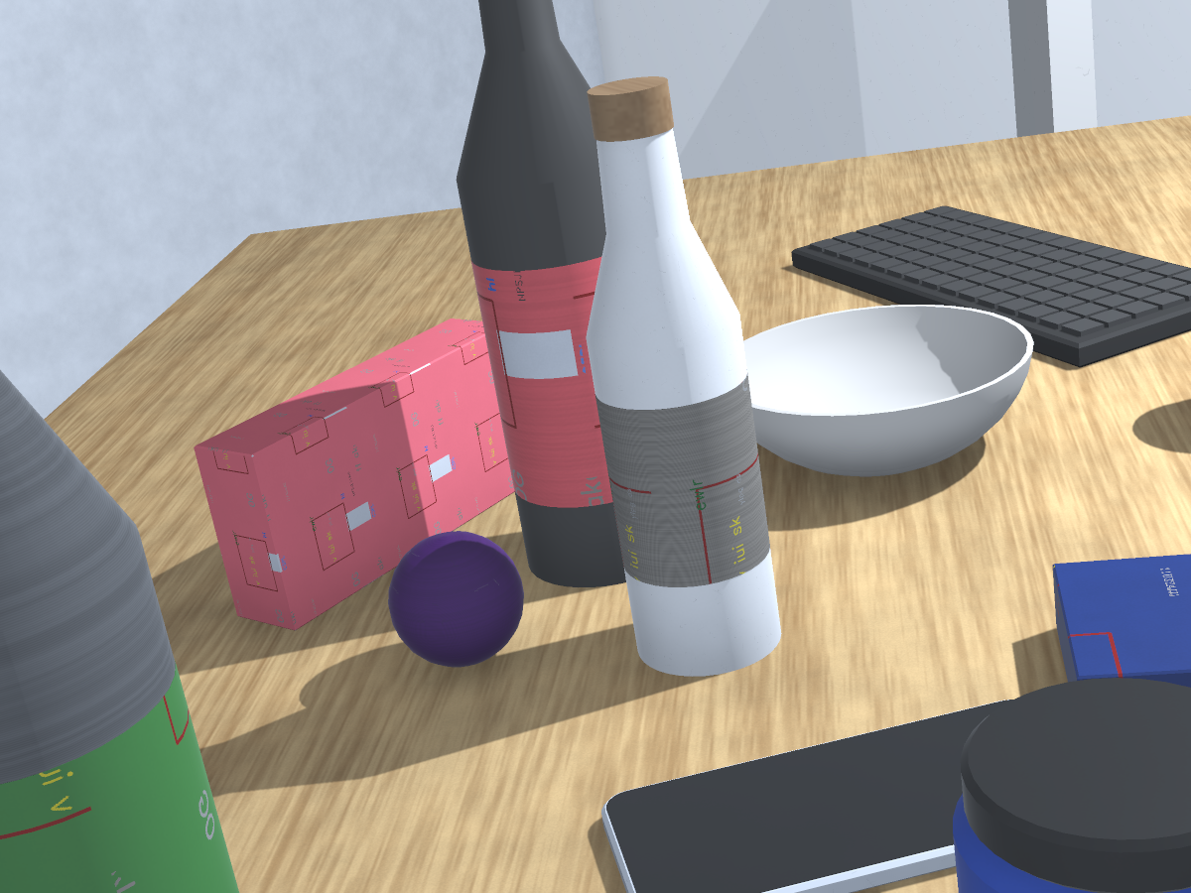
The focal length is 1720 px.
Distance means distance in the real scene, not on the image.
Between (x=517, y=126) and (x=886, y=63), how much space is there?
2.861 meters

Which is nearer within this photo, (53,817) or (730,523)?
(53,817)

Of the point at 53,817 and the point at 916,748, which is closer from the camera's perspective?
the point at 53,817

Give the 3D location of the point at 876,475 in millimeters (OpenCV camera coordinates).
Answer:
(136, 14, 834)

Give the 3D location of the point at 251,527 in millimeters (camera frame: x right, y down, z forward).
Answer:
(-154, 36, 771)

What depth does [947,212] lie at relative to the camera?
120.3cm

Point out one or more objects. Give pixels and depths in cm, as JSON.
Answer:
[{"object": "keyboard", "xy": [1013, 280], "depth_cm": 103.8}, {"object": "box", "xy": [355, 473], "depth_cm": 80.1}]

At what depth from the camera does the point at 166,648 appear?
1.379 feet

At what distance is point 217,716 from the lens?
71.8cm

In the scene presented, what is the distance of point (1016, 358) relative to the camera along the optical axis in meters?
0.856

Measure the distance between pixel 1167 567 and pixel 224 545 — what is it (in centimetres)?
41.0

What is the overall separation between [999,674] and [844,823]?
0.119m

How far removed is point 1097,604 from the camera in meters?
0.632

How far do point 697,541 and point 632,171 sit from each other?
0.144m

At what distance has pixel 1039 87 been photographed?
6.526ft

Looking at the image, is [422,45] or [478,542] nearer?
[478,542]

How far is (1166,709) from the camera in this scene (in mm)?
431

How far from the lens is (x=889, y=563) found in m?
0.753
